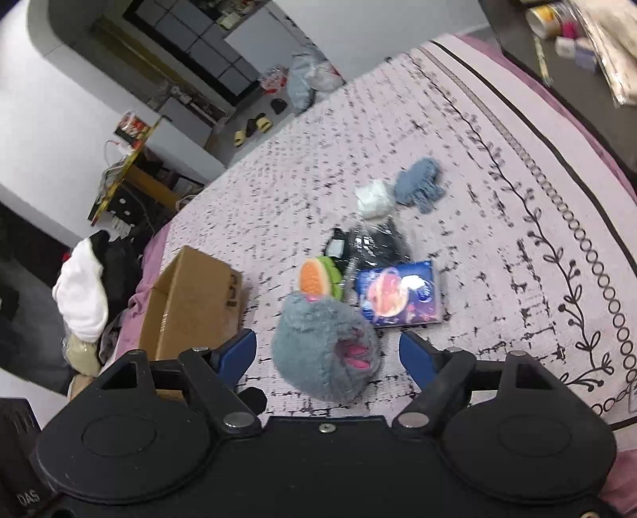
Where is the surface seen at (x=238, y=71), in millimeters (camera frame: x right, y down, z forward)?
(-976, -2111, 2690)

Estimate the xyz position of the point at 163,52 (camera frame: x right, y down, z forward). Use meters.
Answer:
(-1.802, -2.309, 2.276)

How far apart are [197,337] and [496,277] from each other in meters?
0.304

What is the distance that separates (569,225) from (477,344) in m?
0.123

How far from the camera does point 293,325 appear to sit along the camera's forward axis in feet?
0.732

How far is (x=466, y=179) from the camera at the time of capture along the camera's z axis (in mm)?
276

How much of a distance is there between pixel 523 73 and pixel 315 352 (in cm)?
43.2

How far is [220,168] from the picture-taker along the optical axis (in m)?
2.006

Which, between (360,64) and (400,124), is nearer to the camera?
(400,124)

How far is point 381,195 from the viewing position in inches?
12.18

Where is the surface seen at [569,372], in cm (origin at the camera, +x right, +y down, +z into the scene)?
(16.6, 7.5, 14.2)

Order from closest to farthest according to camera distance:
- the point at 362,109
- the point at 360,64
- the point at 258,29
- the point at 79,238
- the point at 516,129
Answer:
the point at 516,129
the point at 362,109
the point at 360,64
the point at 79,238
the point at 258,29

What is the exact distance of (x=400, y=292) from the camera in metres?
0.240

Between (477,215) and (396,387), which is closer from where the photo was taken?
(396,387)

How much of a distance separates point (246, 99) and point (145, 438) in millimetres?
3471

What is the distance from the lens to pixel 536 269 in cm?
19.0

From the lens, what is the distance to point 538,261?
19.0 centimetres

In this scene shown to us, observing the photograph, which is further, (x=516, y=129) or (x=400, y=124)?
(x=400, y=124)

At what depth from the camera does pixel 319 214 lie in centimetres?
40.0

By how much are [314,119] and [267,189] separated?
0.175 meters

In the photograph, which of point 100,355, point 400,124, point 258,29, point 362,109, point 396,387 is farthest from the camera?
point 258,29

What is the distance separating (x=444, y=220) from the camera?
27.4cm

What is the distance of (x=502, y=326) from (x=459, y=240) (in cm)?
9.1
